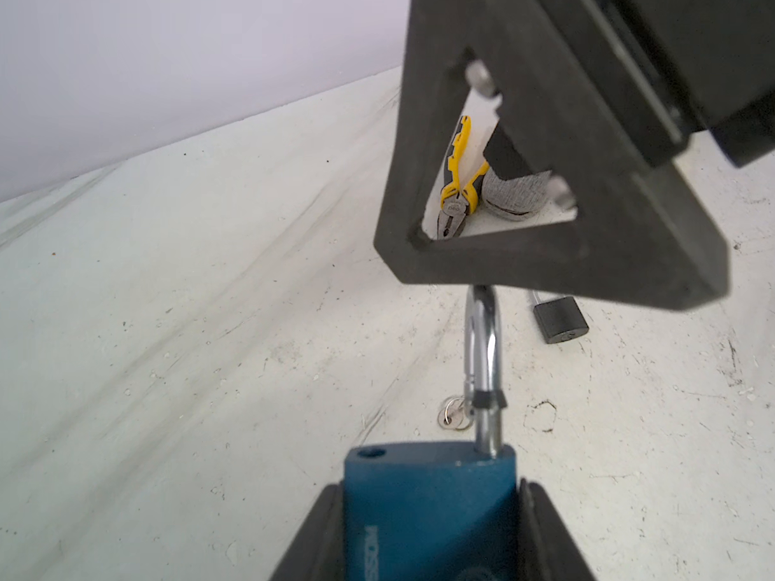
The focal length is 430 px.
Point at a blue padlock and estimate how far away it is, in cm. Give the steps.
Position in the image: (430, 497)
Opposite edges: (344, 468), (515, 467)
Apparent size = √((515 − 344)² + (468 − 467)²) = 171 px
True size ≈ 3.6 cm
Distance = focal length × true size / apparent size = 430 × 3.6 / 171 = 9.1 cm
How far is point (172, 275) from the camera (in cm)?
37.7
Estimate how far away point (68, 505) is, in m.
0.272
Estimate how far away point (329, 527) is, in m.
0.079
